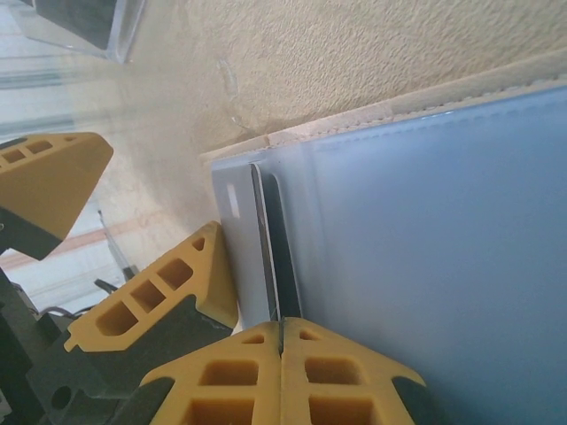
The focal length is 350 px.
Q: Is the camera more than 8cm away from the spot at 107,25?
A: Yes.
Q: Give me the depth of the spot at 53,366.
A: About 10.1cm.
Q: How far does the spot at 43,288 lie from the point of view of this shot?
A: About 66.5cm.
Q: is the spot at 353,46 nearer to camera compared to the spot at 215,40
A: Yes.
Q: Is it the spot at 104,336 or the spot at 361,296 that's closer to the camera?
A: The spot at 361,296.
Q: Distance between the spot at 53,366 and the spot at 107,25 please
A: About 16.2cm.
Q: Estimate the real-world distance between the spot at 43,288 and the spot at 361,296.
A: About 76.4cm.
